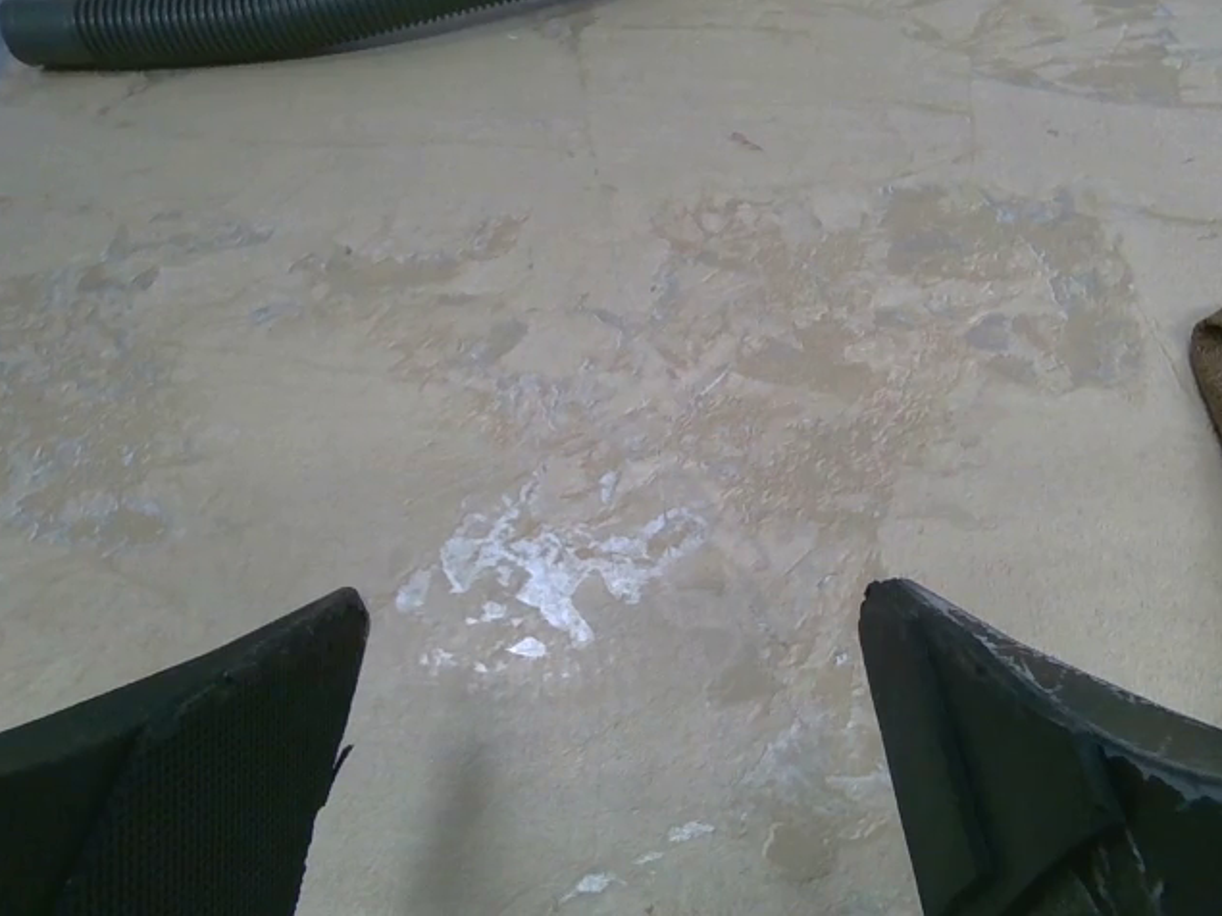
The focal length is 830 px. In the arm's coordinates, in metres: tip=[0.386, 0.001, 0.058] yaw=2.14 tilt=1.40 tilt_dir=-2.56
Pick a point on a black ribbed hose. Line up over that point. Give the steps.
Black ribbed hose: at (97, 29)
Where the gripper would land: (642, 683)
Offset right in the image ~ -0.199 m
Offset up in the image ~ 0.232 m
Image right, in the arm's axes = (cos(yaw), sin(yaw)) = (cos(2.14), sin(2.14)) = (-0.539, 0.842)
Image up, in the arm's axes = (-sin(yaw), cos(yaw)) = (-0.842, -0.539)
Move = offset right * image right + offset up * image up = -0.199 * (-0.539, 0.842) + 0.232 * (-0.842, -0.539) = (-0.088, -0.293) m
Goal = tip + move = (0.386, 0.001) + (-0.088, -0.293) = (0.298, -0.292) m
Distance to move = sqrt((-0.088)**2 + (-0.293)**2) = 0.306 m
Lined up to begin with (within 0.02 m)? 0.306 >= 0.02, so no
